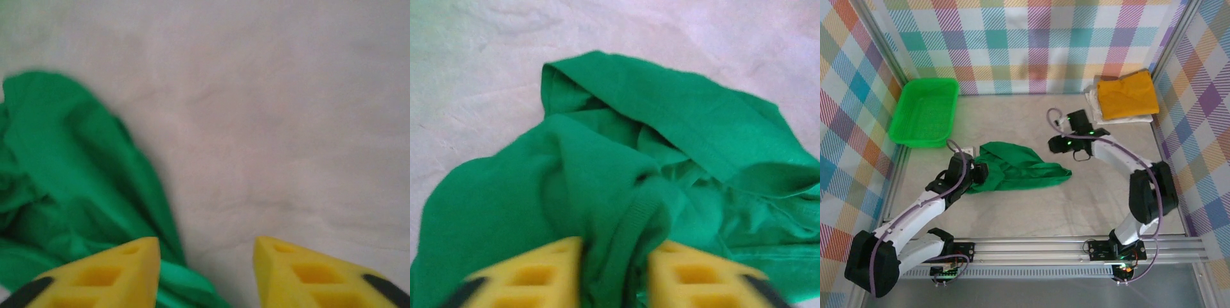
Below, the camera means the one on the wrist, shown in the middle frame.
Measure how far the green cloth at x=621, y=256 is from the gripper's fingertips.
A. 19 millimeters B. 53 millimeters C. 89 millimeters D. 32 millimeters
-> A
